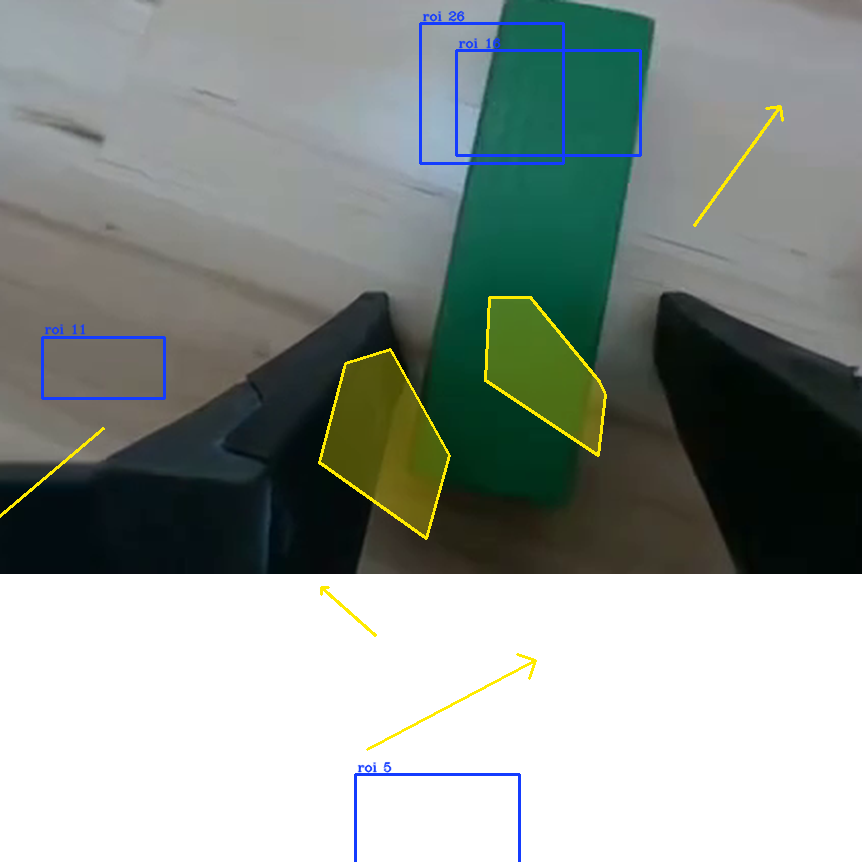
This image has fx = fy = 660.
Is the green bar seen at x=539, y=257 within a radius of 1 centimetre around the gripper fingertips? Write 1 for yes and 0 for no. 0
